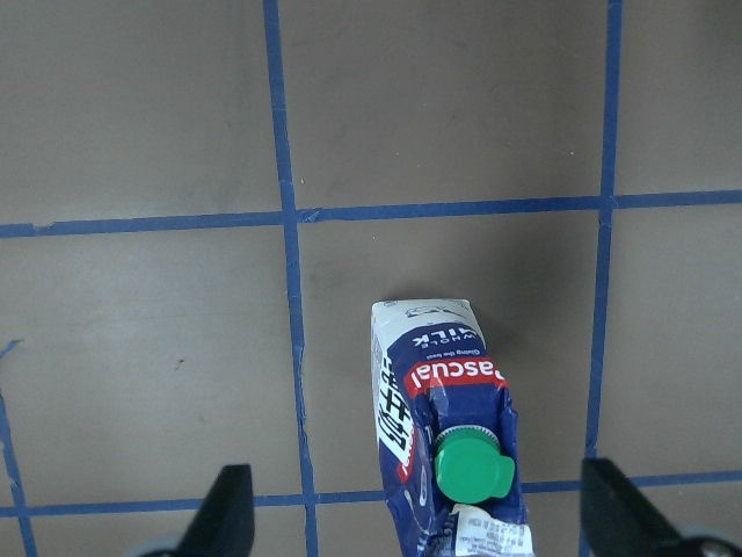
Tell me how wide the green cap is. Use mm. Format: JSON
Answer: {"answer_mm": 35}
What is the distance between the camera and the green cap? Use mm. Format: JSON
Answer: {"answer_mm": 237}
